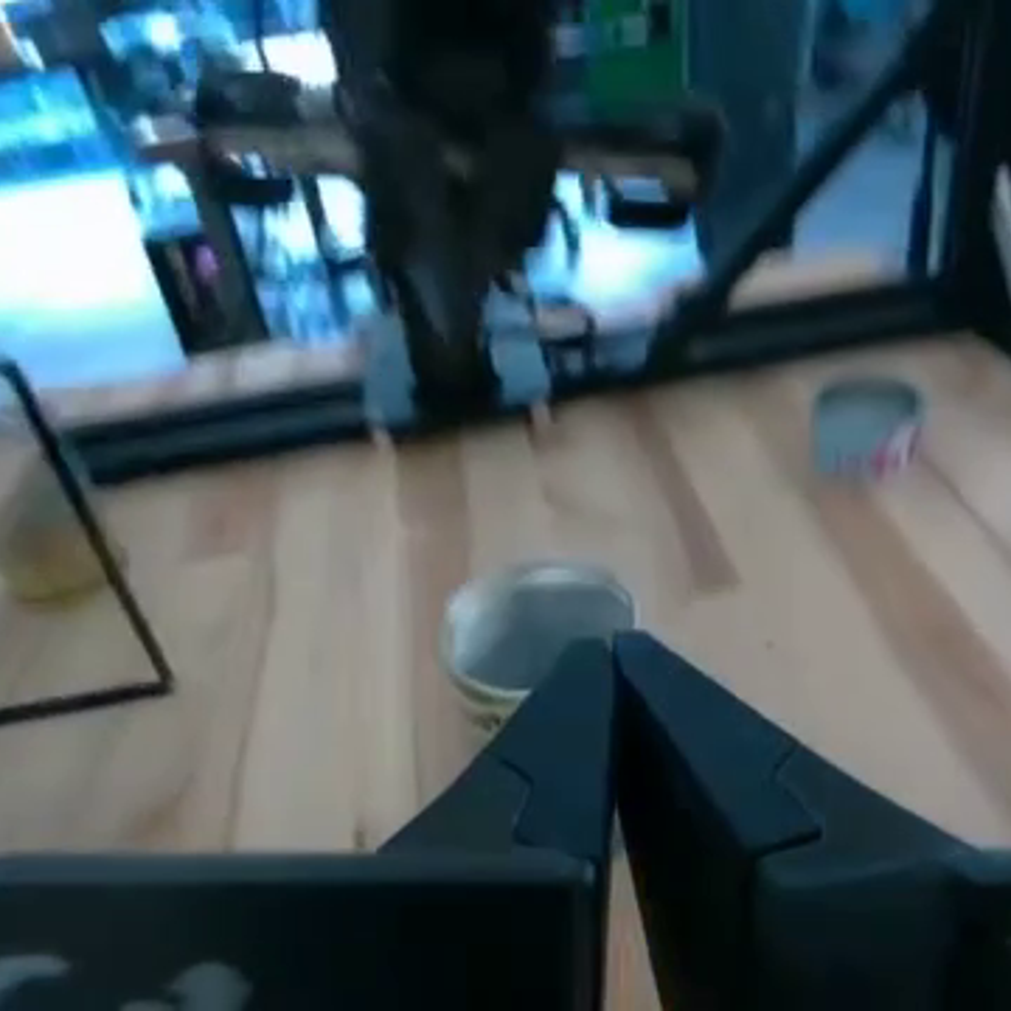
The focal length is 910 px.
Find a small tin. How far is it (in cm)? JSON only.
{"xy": [869, 408], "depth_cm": 51.6}
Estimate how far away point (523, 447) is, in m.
0.588
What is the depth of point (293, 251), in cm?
252.6
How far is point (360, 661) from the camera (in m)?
0.448
